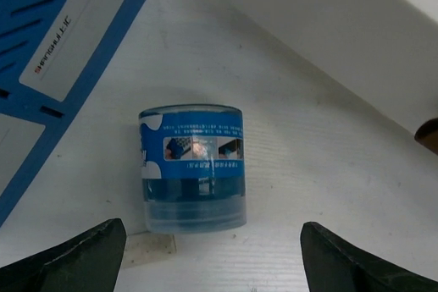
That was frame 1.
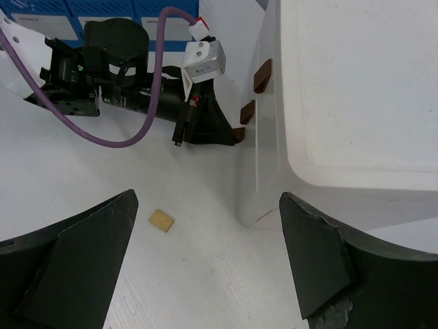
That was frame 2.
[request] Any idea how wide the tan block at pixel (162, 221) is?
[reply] approx. 33 millimeters
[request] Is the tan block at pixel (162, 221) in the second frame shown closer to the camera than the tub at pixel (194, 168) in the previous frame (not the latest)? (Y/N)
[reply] N
